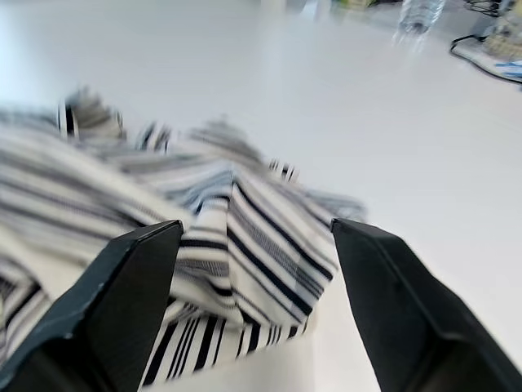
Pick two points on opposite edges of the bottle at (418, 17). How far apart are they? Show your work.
Actual size ~ 7.2 cm
Edge pixels: (400, 17), (438, 17)
Size in pixels = 438 - 400 = 38 px
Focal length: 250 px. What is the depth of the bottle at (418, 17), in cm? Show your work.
Distance from the camera = focal length * actual size / size in pixels = 250 * 7.2 / 38 = 47.4 cm
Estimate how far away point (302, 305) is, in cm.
12.7
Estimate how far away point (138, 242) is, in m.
0.071
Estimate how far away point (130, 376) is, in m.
0.065
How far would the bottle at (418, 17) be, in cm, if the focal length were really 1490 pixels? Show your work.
Distance from the camera = focal length * actual size / size in pixels = 1490 * 7.2 / 38 = 282.3 cm
